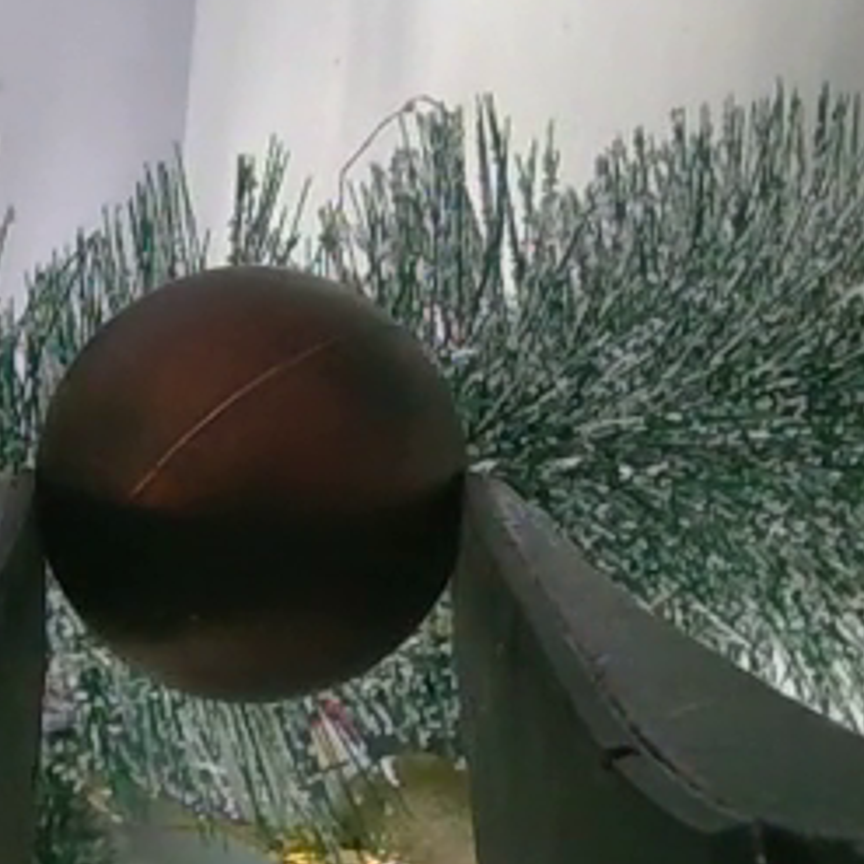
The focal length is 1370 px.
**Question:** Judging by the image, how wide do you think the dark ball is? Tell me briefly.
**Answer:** Maybe 4.4 cm.

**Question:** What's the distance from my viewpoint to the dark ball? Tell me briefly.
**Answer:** 13.4 cm.

